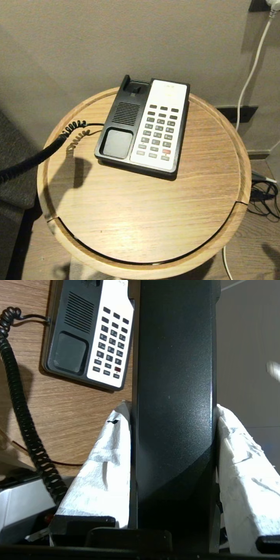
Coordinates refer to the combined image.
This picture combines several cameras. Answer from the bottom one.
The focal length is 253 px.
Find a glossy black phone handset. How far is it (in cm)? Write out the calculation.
Position in the image: (175, 397)
Opposite edges: (133, 416), (212, 416)
Span in pixels = 212 - 133 = 79 px
Real span ≈ 2.9 cm
Distance = focal length · real span / span in pixels = 253 · 2.9 / 79 = 9.3 cm
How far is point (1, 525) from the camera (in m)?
0.646
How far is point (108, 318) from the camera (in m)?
0.441
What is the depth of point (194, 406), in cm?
9.3
